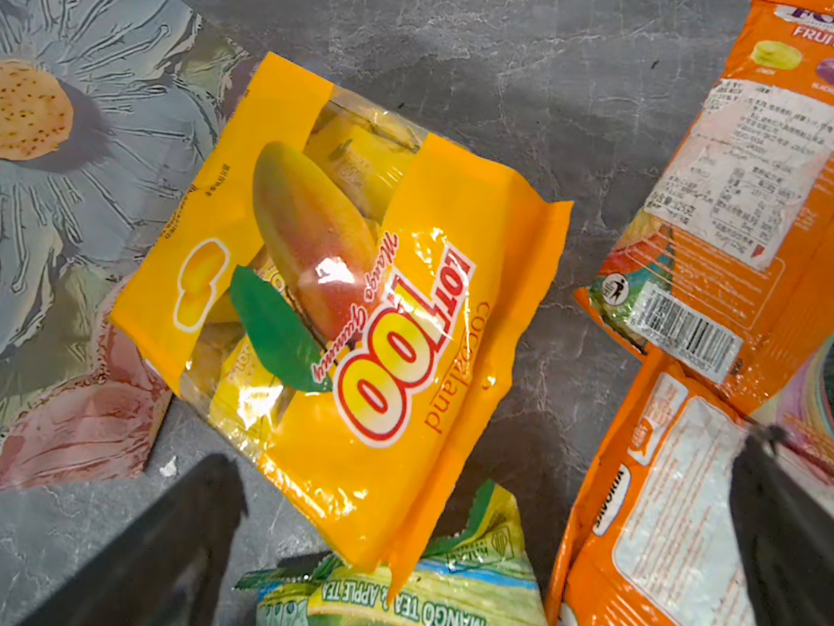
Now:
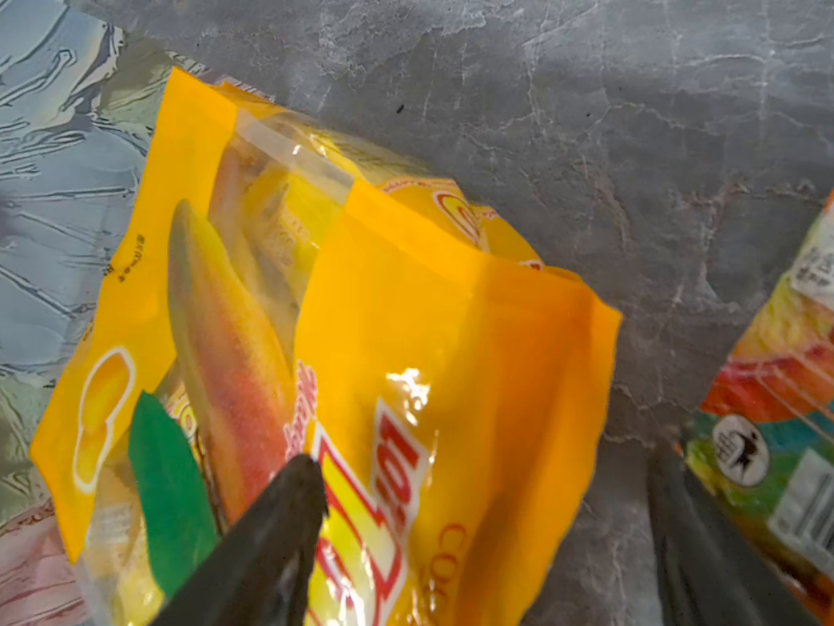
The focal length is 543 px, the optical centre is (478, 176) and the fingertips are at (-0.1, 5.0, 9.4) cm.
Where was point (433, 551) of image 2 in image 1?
[473, 314]
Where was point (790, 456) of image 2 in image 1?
[638, 285]
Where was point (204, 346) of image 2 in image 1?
[296, 232]
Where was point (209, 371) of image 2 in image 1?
[301, 248]
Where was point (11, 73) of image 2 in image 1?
[129, 36]
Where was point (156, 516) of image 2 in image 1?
[260, 335]
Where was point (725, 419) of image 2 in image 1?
[609, 276]
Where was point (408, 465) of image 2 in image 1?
[463, 272]
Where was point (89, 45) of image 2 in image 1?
[180, 24]
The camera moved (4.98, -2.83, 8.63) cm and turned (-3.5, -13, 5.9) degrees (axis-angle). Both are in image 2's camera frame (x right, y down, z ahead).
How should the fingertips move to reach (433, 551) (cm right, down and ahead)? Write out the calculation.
Same point in image 1: (473, 314)
Lens distortion: small
Corrected for the turn = (473, 314) rotated by (3.5, 13, -5.9) degrees = (610, 276)
Disparity in y = 276 - 551 = -275 px
Pixels from centre = 276 - 176 = 100 px
Depth = (focal length · move down - pixels from centre · move ahead) / disparity = (543 · (-2.83) - 100 · 8.63) / (-275) = (-1536.69 - 863) / (-275) = -2399.69 / (-275) = 8.7 cm
Right of the camera ≈ -0.7 cm
Down from the camera ≈ 5.6 cm
Offset = (right, down, depth) - fingertips = (-0.7, 5.6, 8.7) - (-0.1, 5.0, 9.4) = (-0.6, 0.6, -0.7) cm
Between the fingers? yes
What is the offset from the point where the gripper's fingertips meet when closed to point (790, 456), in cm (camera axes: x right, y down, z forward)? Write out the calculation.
Same point in image 1: (638, 285)
Lens distortion: small
Corrected for the turn = (638, 285) rotated by (3.5, 13, -5.9) degrees = (792, 235)
Disparity in y = 235 - 456 = -221 px
Pixels from centre = 235 - 176 = 59 px
Depth = (focal length · move down - pixels from centre · move ahead) / disparity = (543 · (-2.83) - 59 · 8.63) / (-221) = (-1536.69 - 509.17) / (-221) = -2045.86 / (-221) = 9.3 cm
Right of the camera ≈ 5.3 cm
Down from the camera ≈ 4.5 cm
Offset = (right, down, depth) - fingertips = (5.3, 4.5, 9.3) - (-0.1, 5.0, 9.4) = (5.4, -0.5, -0.1) cm
Between the fingers? no
